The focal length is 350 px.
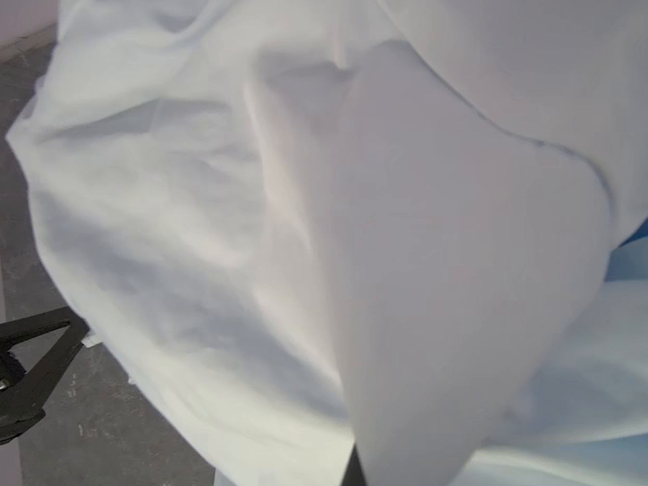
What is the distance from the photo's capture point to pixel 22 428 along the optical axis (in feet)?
0.845

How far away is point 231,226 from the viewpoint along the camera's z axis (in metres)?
0.152

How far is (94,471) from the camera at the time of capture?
524 millimetres

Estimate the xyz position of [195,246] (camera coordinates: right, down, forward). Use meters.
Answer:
(-0.052, 0.001, 0.158)

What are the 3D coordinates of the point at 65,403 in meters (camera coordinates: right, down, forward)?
(-0.341, 0.202, 0.545)

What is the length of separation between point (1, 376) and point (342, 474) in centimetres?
26.5

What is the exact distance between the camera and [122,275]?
0.552 feet

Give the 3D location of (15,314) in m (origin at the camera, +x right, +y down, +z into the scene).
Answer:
(-0.434, 0.095, 0.591)

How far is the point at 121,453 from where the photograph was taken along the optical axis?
49.1 cm

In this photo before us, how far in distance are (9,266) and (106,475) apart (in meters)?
0.311

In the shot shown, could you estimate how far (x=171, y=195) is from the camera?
16.2cm

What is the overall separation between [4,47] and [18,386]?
1.681 feet

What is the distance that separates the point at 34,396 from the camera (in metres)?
0.250

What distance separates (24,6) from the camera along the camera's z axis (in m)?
0.464

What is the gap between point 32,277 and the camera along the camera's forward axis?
0.561 m
